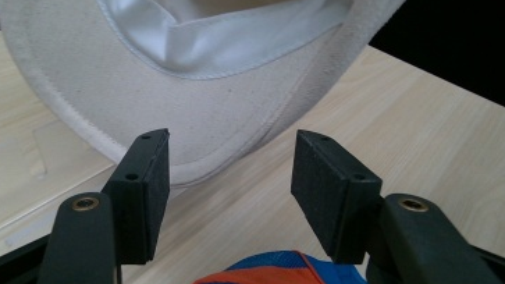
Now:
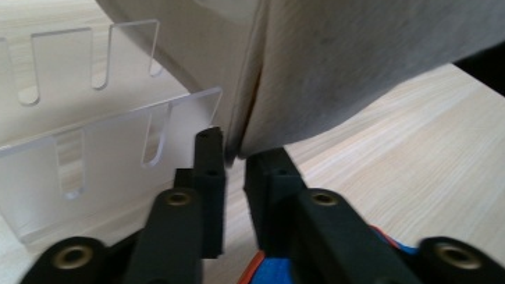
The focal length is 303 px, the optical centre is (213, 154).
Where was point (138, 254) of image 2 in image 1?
on the gripper
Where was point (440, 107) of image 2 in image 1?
[379, 108]
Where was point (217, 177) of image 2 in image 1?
on the gripper
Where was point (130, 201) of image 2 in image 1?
hidden
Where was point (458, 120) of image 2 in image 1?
[397, 117]
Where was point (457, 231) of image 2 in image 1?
hidden
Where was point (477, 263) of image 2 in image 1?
on the gripper
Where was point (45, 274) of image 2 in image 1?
on the gripper
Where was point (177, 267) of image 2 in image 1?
on the gripper
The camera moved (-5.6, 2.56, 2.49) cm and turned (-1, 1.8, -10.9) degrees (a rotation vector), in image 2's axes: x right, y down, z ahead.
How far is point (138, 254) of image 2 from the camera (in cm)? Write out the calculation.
In image 1: it moves with the camera, so can't triangulate
Depth ≈ 5.8 cm
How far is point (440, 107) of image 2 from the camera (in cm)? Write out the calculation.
In image 1: (379, 108)
Lens distortion: small
With the camera's turn undone = (379, 108) rotated by (1, -1.8, 10.9) degrees = (373, 134)
Parallax in x = 373 - 440 = -67 px
Pixels from centre = 373 - 213 = 160 px
Depth = (focal length × move right - pixels from centre × move ahead) / parallax = (303 × (-5.6) - 160 × 2.49) / (-67) = (-1696.8 - 398.4) / (-67) = -2095.2 / (-67) = 31.3 cm
